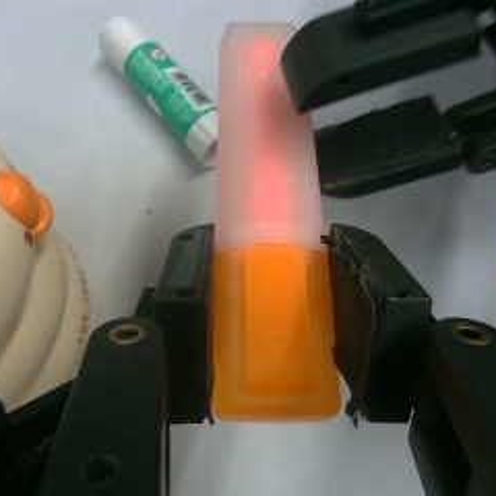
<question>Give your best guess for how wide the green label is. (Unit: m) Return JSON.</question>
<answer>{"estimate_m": 0.023}</answer>
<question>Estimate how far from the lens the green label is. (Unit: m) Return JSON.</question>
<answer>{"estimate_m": 0.227}</answer>
